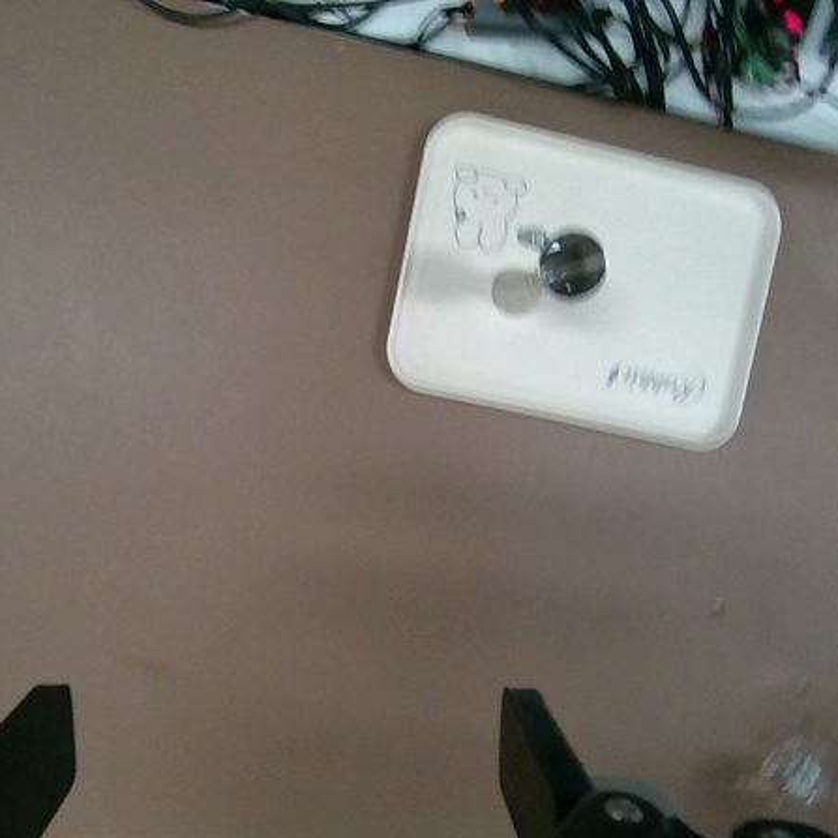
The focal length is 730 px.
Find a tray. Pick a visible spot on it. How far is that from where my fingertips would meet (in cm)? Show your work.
Where the fingertips would meet: pixel (286, 732), depth ~ 16.4 cm
Tray: pixel (664, 404), depth ~ 61.1 cm
Ahead = object depth - fingertip depth = 61.1 - 16.4 = 44.7 cm
Right of the fingertips ~ 29.1 cm
Down from the fingertips ~ -10.8 cm
Distance = sqrt(ahead**2 + right**2 + down**2) = sqrt(44.7**2 + 29.1**2 + (-10.8)**2) = 54.4 cm
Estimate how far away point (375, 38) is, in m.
0.572
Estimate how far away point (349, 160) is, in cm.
57.5
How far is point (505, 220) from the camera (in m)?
0.588
